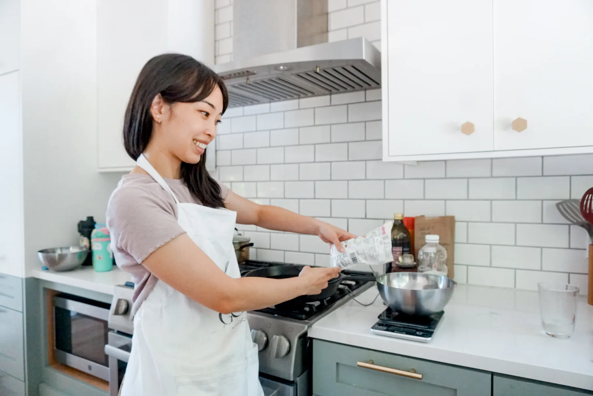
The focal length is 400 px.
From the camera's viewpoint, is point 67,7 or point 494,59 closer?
point 494,59

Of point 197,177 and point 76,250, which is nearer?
point 197,177

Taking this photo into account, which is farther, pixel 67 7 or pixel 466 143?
pixel 67 7

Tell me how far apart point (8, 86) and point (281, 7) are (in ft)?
5.09

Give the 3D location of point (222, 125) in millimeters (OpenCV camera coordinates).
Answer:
(-437, -426, 2338)

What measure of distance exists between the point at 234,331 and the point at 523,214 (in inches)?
47.5

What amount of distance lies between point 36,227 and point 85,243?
255 millimetres

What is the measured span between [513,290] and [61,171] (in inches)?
93.3

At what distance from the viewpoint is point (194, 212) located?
1.12 m

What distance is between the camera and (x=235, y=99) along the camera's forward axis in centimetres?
208

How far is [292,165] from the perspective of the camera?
6.90ft

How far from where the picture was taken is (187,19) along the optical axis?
2.13m

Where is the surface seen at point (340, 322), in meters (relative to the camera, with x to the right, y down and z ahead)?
(0.14, 0.40, 1.28)

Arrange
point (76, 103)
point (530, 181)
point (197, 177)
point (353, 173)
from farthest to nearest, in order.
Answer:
point (76, 103), point (353, 173), point (530, 181), point (197, 177)

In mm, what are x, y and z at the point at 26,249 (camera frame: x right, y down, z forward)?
(-1438, 274, 2119)

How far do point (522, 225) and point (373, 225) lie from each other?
24.2 inches

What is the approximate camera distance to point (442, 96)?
138cm

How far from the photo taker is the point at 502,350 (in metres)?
1.04

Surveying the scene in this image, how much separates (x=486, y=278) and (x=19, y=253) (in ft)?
7.66

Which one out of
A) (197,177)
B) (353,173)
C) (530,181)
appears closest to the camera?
(197,177)

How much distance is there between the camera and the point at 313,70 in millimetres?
1580

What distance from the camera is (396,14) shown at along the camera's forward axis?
1.45 meters

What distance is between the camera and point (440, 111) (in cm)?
138
